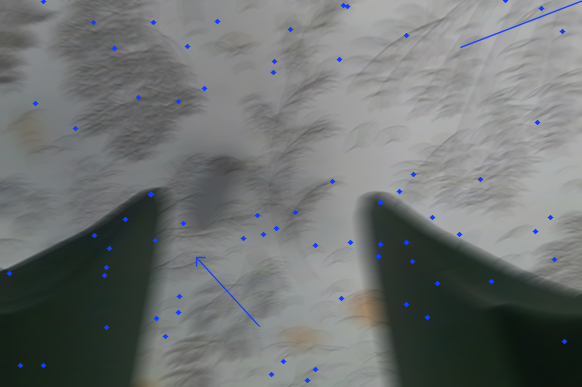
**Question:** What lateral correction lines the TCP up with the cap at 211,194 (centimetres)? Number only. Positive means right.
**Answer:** -2.2

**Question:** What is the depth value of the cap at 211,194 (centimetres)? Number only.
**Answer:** 18.8

